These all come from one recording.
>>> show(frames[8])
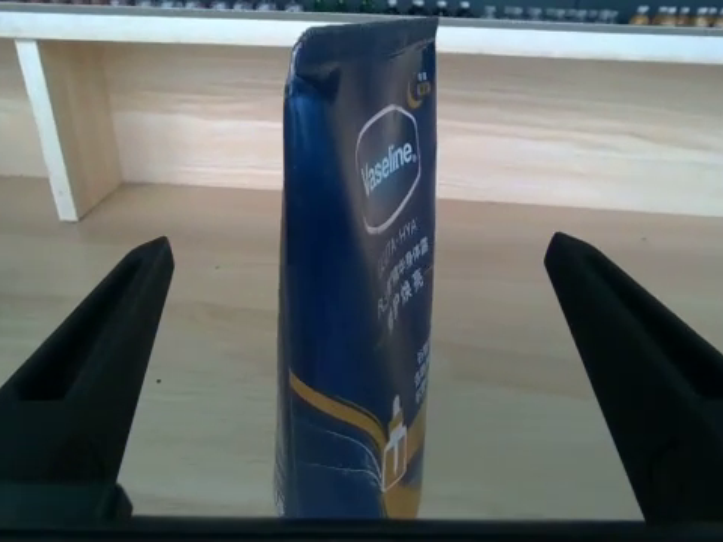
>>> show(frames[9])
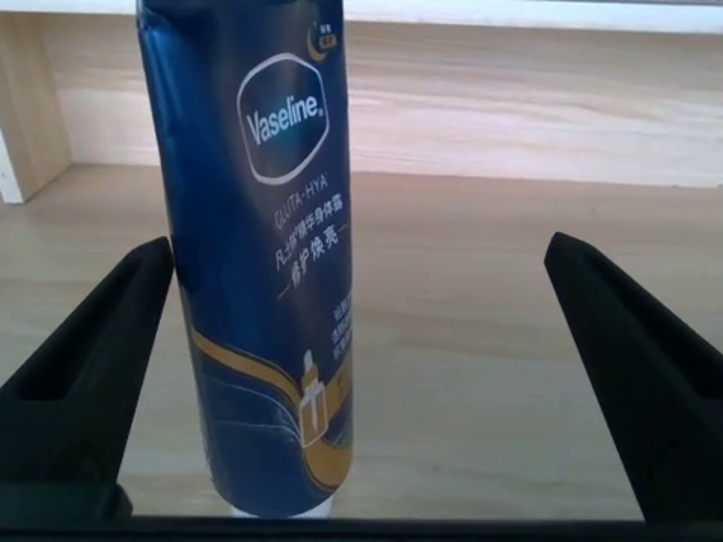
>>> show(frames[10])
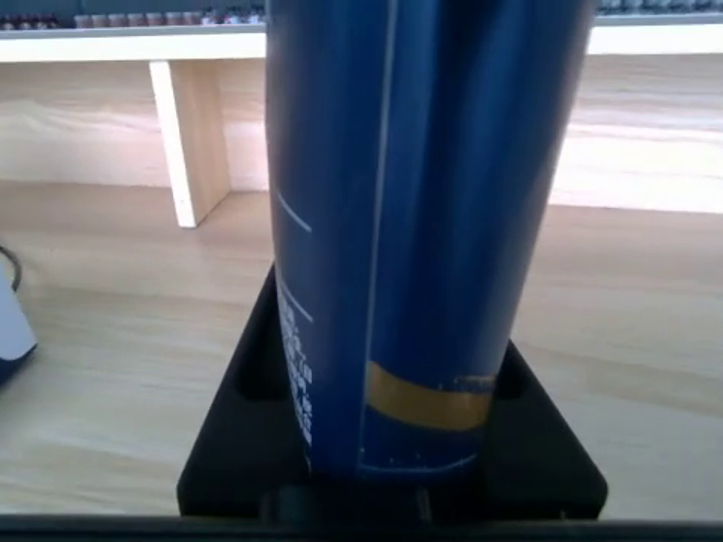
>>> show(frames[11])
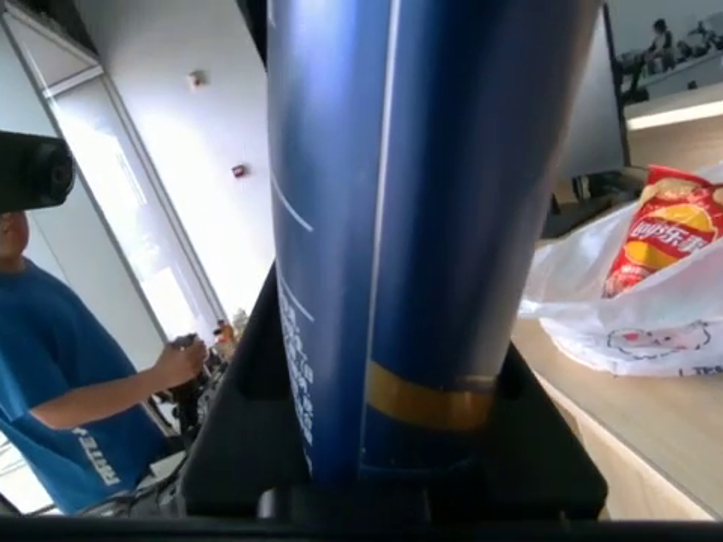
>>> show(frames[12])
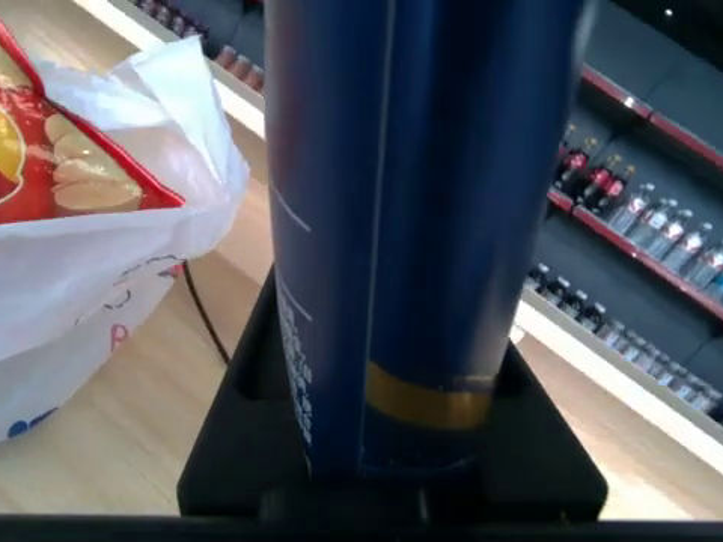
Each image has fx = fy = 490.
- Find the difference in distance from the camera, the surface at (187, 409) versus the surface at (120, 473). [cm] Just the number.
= 6.6
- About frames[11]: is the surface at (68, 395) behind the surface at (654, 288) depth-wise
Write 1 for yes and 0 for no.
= 1
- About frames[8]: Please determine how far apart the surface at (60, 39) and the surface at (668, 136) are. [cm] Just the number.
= 50.8
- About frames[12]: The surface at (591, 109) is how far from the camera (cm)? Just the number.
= 175.6
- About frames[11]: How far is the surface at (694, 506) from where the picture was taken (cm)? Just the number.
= 33.3
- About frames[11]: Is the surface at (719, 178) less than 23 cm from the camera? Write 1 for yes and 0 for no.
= 0
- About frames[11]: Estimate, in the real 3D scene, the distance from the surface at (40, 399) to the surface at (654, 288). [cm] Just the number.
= 109.3
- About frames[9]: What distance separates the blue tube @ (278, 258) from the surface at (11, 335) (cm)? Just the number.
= 23.9
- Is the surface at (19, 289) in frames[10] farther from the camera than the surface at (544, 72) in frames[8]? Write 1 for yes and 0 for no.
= 0
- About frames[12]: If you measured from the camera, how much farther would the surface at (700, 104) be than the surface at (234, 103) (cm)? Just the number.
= 125.5
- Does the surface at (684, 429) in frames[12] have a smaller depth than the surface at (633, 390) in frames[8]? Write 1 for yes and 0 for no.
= 0
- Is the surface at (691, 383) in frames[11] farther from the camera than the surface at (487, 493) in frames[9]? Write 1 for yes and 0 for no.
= 1
